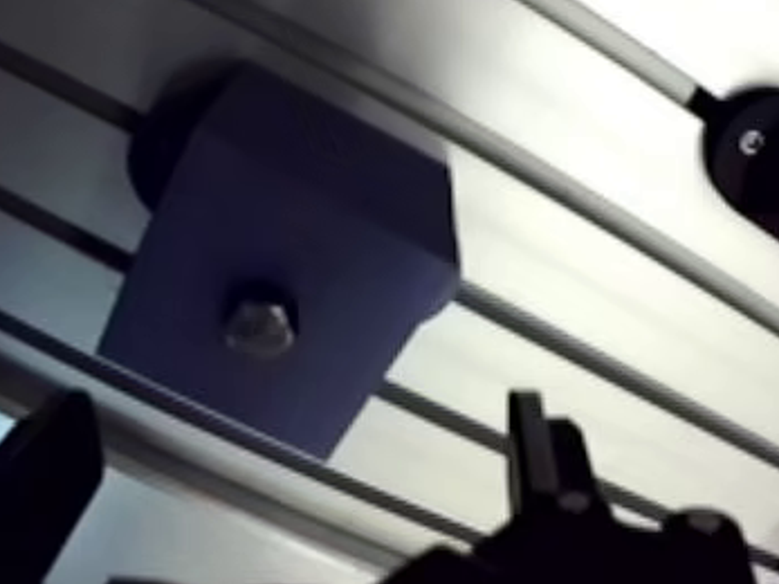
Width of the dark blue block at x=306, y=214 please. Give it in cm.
I'd put it at 7.3 cm.

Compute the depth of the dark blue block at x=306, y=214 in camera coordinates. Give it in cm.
20.8 cm or so.

